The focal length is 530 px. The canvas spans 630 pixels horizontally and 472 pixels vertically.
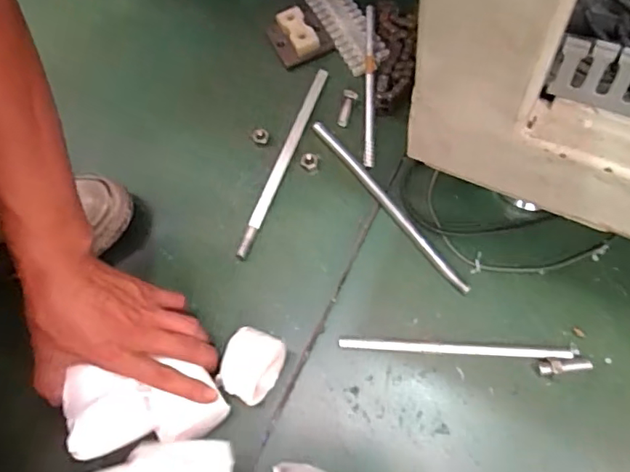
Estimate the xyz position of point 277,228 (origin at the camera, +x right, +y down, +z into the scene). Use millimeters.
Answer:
(-40, -8, 581)

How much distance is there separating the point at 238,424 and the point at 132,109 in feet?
1.33

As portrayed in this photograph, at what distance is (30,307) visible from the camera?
0.42m

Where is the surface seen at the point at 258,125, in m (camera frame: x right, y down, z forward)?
(-0.066, -0.130, 0.631)

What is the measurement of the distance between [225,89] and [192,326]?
0.32 m

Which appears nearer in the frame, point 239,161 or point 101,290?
point 101,290

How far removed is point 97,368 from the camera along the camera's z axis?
46.7cm

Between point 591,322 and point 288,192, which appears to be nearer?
point 591,322

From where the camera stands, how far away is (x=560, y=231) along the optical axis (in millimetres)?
530

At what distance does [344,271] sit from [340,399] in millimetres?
129

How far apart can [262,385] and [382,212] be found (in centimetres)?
21.8

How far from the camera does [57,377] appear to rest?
1.511 ft

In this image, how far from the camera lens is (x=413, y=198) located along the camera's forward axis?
57.4 centimetres

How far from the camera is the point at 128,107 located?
683 mm

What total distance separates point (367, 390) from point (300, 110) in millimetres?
322

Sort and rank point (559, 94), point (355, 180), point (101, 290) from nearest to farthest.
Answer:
point (559, 94) → point (101, 290) → point (355, 180)

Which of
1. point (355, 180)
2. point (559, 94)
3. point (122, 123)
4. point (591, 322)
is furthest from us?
point (122, 123)

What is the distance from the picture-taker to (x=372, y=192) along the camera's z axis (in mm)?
582

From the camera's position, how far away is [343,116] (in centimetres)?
62.2

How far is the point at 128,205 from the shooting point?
1.929 feet

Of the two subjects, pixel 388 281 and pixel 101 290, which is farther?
pixel 388 281

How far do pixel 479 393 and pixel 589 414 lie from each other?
0.325ft

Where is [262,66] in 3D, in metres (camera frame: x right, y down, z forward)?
(-0.065, -0.213, 0.677)
